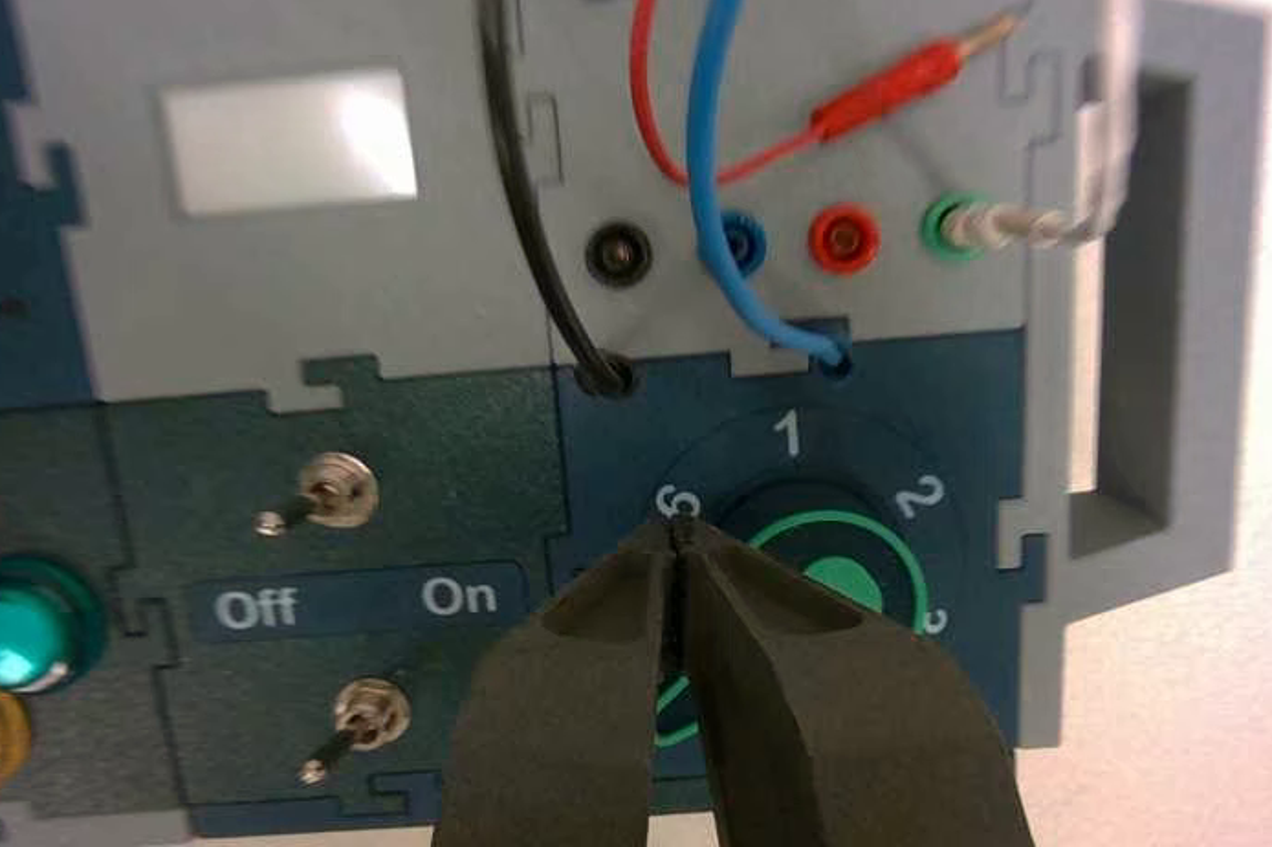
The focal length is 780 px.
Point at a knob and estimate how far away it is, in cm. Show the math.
Location: (845, 567)
Edge pixels: (754, 487), (924, 581)
Apparent size = √((924 − 754)² + (581 − 487)²) = 194 px
Real size ≈ 3.8 cm
Depth = focal length × real size ÷ apparent size = 780 × 3.8 ÷ 194 = 15.3 cm
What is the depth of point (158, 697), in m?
0.181
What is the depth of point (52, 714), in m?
0.182
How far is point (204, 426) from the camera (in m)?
0.169
